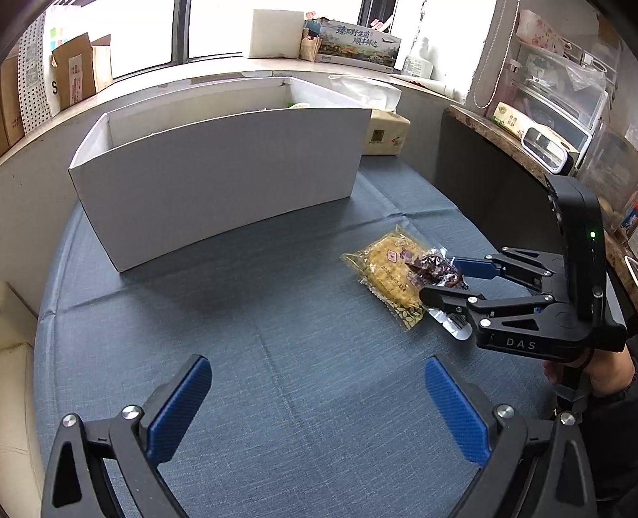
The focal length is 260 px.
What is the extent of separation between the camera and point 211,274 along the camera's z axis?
8.46 inches

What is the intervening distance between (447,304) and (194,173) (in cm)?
22.6

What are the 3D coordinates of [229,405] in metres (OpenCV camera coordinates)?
(-0.061, 0.097, 0.145)

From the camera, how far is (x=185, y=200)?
198 mm

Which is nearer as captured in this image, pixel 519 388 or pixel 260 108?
pixel 519 388

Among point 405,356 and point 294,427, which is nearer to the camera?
point 294,427

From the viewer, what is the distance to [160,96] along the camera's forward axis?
255mm

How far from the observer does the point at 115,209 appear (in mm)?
159

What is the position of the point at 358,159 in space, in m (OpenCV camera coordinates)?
(0.045, -0.116, 0.281)

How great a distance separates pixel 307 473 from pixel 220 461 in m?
0.057

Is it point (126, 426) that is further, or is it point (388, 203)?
point (388, 203)

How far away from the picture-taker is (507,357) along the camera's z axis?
194mm

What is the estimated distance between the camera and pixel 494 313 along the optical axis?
14.6 cm

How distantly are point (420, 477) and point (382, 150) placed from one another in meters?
0.463

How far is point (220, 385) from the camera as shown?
15.3 centimetres

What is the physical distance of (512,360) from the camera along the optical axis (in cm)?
19.2

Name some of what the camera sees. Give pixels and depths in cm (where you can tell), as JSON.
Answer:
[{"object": "brown packet", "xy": [434, 270], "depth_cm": 21.4}, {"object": "blue cloth", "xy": [283, 327], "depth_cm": 19.1}, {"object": "white open-top box", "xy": [216, 180], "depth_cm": 20.4}, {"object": "yellow packet", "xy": [388, 277], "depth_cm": 21.9}, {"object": "cream cushion", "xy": [6, 369]}]

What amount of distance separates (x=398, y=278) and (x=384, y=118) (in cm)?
30.0
